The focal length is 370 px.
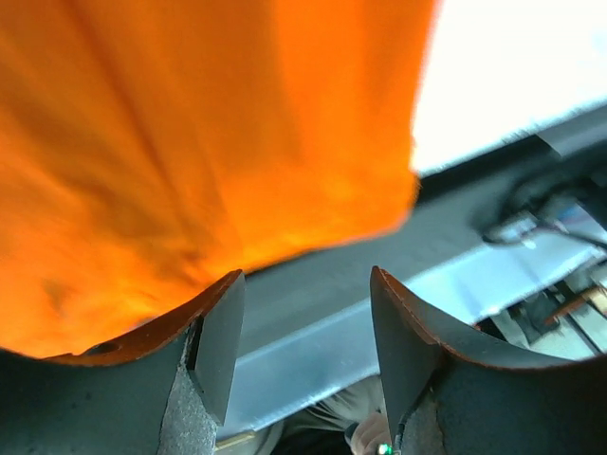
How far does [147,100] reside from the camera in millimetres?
95

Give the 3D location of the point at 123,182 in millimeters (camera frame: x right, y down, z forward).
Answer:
(-56, -14, 111)

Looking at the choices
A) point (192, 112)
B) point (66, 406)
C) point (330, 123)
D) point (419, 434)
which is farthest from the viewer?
point (330, 123)

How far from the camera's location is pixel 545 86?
188mm

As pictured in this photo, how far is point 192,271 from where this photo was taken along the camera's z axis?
15.6 cm

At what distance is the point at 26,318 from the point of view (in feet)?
0.46

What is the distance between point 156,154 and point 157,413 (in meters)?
0.07

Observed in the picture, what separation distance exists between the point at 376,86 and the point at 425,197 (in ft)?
0.34

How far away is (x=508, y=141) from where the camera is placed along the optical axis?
212mm

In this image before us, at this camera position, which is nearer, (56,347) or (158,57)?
(158,57)

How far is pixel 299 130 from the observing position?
0.13m

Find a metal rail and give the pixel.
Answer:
(312, 351)

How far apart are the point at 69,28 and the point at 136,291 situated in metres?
0.10

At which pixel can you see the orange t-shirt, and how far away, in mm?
(190, 133), 110 mm

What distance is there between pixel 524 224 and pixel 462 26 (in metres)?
0.23

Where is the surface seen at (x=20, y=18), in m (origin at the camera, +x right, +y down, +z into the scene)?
(-0.057, -0.042, 0.073)

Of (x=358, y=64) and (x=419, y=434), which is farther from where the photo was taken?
(x=358, y=64)

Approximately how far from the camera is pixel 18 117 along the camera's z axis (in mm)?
85

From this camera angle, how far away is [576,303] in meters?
2.21
